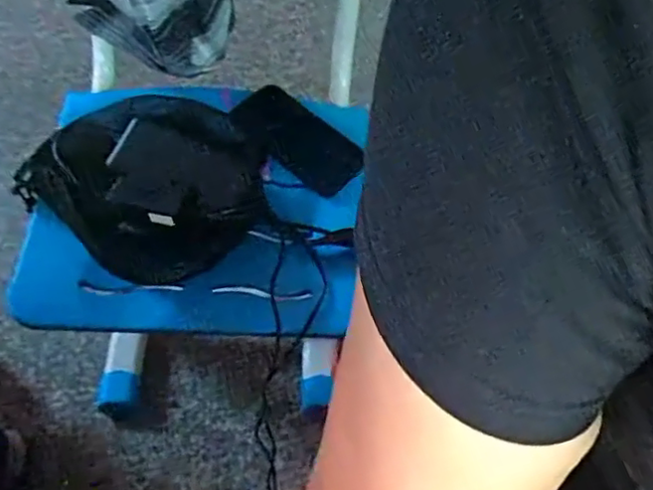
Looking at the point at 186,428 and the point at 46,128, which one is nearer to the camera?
the point at 186,428

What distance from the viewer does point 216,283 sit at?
0.679m

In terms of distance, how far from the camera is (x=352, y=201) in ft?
2.308

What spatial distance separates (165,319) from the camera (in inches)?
26.06

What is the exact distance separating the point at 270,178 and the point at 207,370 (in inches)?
16.70

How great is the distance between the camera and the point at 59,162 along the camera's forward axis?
669mm

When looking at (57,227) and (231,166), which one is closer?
(57,227)

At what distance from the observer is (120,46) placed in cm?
75.0

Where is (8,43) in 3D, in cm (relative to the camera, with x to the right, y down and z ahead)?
(-70.0, -44.5, 135.9)

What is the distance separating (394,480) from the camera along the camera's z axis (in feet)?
0.762

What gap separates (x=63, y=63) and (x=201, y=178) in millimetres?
793

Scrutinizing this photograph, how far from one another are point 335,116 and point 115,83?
0.279m

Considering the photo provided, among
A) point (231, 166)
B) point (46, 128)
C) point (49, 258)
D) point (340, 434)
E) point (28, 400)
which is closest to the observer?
point (340, 434)

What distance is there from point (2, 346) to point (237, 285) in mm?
520

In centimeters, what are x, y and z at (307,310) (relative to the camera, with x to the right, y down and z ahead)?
(-2.0, 6.8, 66.5)

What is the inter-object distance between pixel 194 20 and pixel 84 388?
61.0 cm

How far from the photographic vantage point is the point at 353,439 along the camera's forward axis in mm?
238

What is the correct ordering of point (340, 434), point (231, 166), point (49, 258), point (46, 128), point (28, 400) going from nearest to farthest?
point (340, 434) < point (49, 258) < point (231, 166) < point (28, 400) < point (46, 128)

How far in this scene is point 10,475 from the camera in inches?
35.41

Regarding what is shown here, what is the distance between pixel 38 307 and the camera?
25.13 inches

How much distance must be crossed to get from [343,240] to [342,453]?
0.433 metres

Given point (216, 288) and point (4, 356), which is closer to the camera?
point (216, 288)

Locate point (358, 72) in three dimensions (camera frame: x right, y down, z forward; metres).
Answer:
(0.034, -0.185, 0.655)
